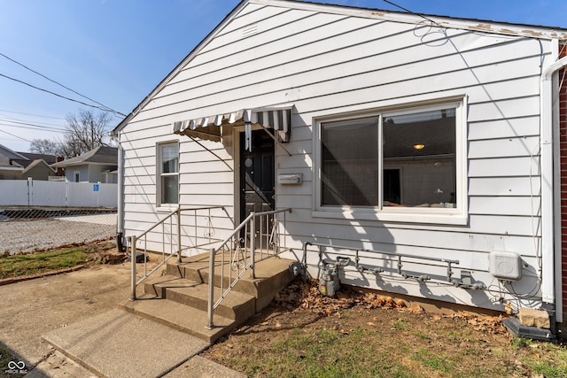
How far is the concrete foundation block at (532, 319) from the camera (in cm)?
273.4
